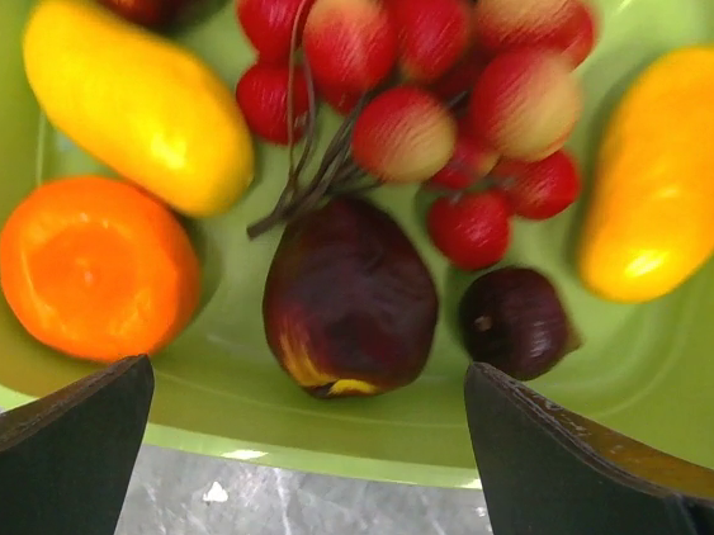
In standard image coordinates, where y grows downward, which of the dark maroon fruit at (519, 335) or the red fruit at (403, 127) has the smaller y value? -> the red fruit
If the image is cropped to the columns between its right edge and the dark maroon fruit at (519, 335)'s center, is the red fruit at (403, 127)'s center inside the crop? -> no
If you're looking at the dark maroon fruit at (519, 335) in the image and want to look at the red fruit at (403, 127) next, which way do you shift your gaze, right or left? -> left
